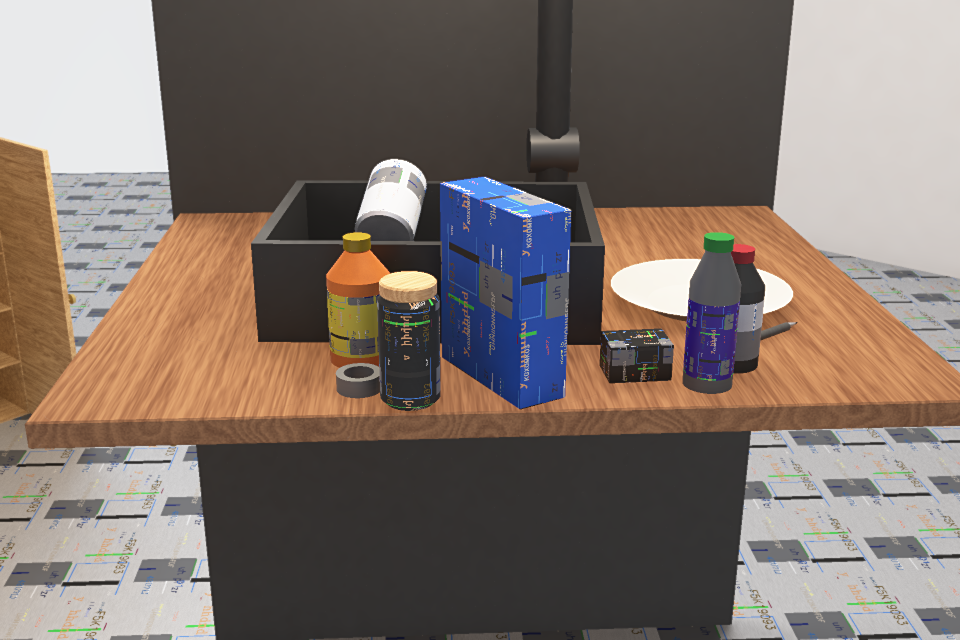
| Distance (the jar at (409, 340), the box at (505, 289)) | 0.11 meters |
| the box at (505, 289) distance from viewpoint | 1.10 meters |
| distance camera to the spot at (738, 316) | 1.14 meters |
